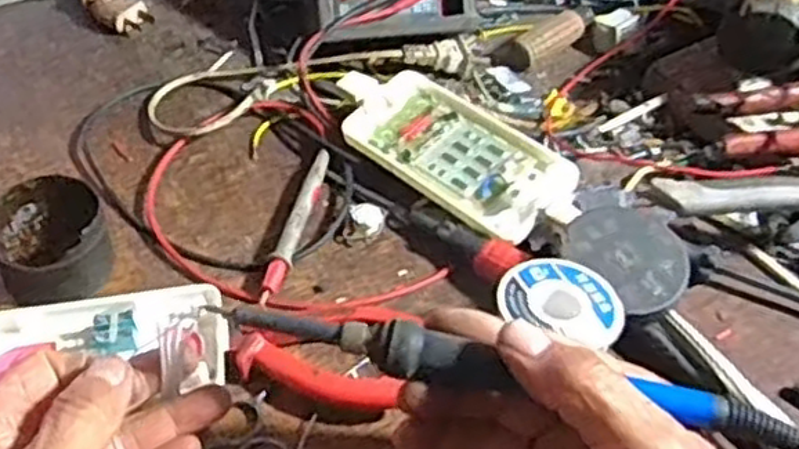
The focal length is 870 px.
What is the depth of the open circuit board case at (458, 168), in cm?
48.8
